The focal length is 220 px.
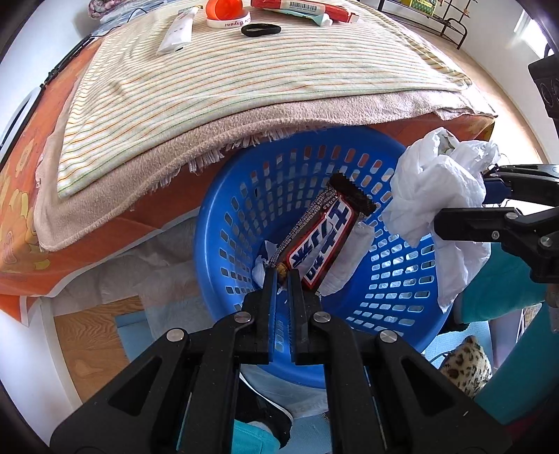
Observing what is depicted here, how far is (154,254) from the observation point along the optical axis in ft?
1.287

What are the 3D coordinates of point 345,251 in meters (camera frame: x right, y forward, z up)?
(0.043, 0.137, -0.021)

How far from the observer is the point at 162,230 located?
0.280 meters

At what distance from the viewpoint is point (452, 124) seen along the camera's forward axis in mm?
201

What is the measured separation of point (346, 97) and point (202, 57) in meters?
0.137

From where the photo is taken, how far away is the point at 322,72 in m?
0.149

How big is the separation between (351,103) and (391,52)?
15.4cm

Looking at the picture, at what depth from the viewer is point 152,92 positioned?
0.440 feet

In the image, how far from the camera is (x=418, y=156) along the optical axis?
111 millimetres

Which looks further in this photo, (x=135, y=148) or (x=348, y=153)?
(x=348, y=153)

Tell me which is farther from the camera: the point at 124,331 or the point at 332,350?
the point at 124,331

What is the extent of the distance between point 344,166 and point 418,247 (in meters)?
0.140

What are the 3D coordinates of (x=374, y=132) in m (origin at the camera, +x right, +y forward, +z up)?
(0.101, 0.203, 0.094)

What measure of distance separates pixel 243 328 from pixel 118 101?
0.205 meters

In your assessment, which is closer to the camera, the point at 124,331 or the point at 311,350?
the point at 311,350

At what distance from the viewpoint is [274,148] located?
20.8cm

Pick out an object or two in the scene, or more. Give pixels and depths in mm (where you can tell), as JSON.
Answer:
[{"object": "candy bar wrapper", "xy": [322, 240], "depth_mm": 130}, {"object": "white tube", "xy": [176, 31]}, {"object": "blue perforated basket", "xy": [394, 290], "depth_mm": 250}]

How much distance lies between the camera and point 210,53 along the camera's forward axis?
0.501ft
